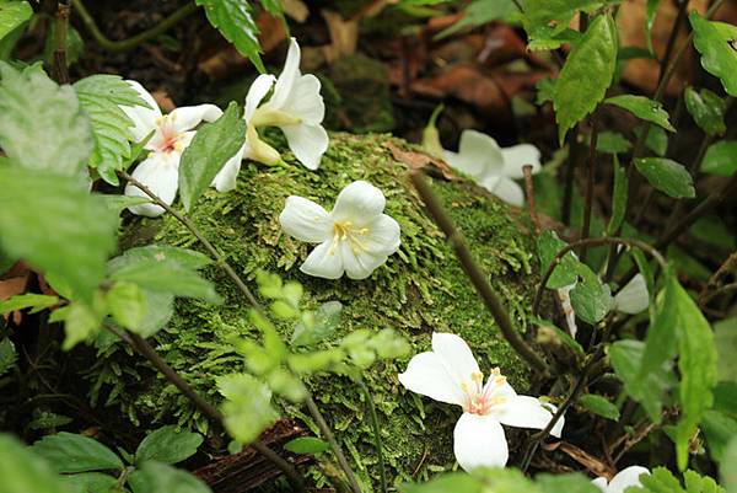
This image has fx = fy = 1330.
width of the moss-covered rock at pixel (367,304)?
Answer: About 18.5 cm.
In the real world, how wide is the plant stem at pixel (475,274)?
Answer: About 0.4 cm.
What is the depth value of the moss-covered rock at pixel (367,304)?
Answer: About 54.1 cm.
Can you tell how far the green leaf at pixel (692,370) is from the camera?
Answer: About 39.0 cm.
